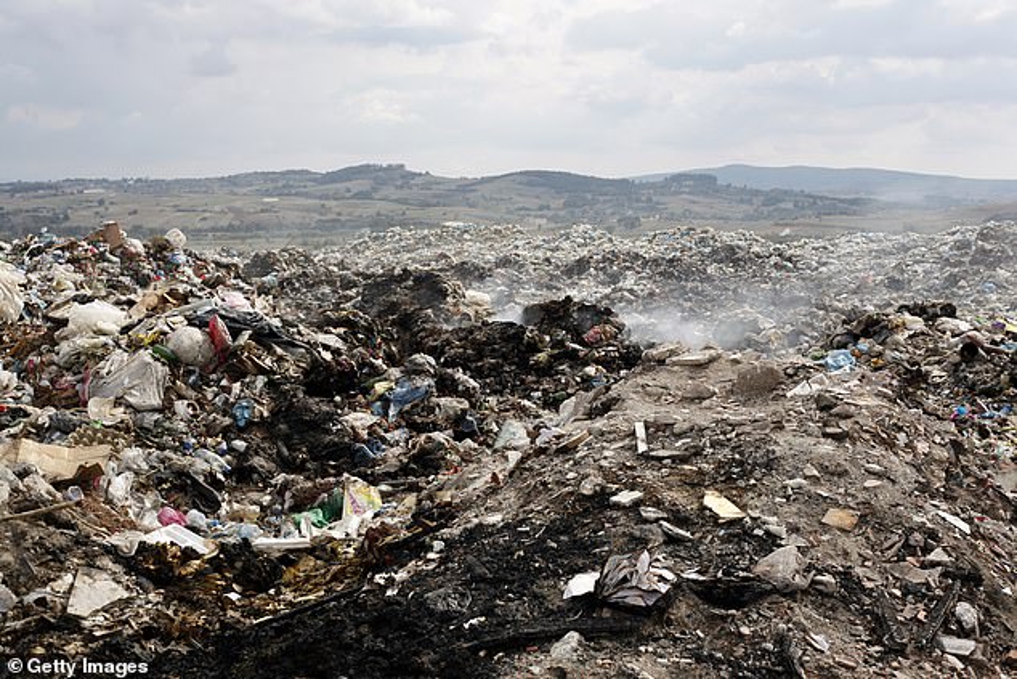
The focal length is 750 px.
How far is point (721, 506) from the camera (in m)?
3.78
